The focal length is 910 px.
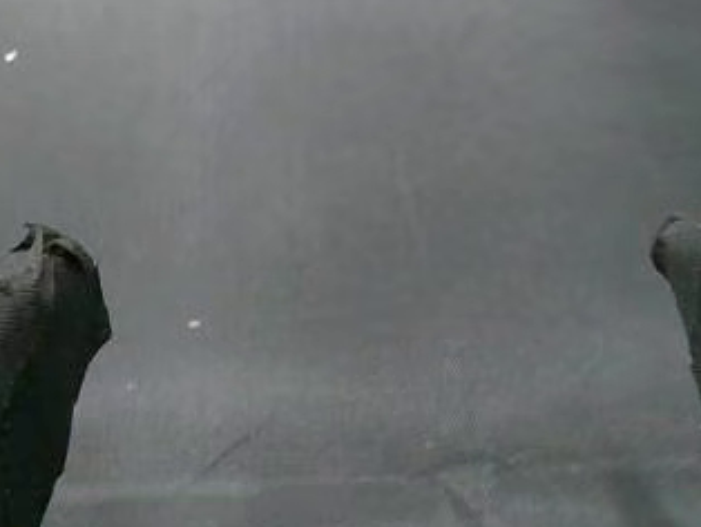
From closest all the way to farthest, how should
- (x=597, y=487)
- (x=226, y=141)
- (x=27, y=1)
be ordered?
(x=597, y=487) < (x=226, y=141) < (x=27, y=1)

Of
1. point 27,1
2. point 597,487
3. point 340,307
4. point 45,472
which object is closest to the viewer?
point 45,472

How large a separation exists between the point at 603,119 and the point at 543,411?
0.250 feet

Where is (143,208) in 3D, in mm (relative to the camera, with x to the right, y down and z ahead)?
(-45, -12, 195)

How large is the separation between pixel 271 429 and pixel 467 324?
1.60 inches

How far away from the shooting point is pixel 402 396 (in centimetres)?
16.1

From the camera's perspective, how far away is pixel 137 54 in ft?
0.75

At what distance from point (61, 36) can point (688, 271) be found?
18.7 cm

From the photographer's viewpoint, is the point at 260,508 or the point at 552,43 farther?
the point at 552,43

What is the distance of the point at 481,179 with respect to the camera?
0.19 meters

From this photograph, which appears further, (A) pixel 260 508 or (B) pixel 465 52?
(B) pixel 465 52

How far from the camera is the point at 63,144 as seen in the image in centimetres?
20.9

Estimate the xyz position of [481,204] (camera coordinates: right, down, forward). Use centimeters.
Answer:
(2.7, -1.2, 18.9)

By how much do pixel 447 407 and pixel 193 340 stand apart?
1.92 inches

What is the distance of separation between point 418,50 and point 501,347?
88mm

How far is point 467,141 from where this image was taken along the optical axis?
0.20 meters

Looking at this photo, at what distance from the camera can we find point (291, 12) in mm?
235

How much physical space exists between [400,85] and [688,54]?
6.9 centimetres

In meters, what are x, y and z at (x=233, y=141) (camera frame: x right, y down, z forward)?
(-0.027, -0.028, 0.206)

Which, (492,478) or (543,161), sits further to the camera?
(543,161)

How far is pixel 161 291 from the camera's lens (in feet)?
0.59

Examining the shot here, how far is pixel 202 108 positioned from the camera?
0.21 metres

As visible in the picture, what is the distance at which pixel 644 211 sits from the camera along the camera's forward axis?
184 millimetres
